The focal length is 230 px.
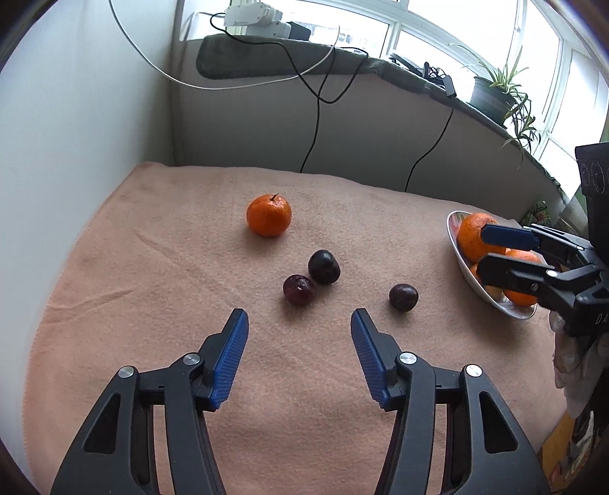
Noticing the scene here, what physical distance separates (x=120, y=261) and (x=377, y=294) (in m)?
0.228

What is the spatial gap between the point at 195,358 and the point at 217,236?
0.144 m

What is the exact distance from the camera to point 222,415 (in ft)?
0.352

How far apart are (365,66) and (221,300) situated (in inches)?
16.28

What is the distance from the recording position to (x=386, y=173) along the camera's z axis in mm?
458

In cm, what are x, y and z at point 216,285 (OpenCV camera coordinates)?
(-6.4, 2.4, 17.0)

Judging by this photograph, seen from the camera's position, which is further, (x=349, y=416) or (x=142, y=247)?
(x=142, y=247)

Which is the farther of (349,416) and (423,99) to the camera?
(423,99)

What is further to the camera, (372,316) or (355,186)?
(355,186)

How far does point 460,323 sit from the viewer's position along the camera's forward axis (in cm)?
18.3

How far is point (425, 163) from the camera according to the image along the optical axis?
44.4 cm

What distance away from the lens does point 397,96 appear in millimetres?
337

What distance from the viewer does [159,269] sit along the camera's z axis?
0.548 feet

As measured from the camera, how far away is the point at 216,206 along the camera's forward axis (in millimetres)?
231

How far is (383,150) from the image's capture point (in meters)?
0.420

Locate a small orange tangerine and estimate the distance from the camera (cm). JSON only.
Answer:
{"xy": [268, 215], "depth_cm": 19.8}

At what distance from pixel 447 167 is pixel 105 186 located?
0.647 meters

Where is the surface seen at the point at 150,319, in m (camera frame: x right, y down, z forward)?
(-0.107, 0.047, 0.138)
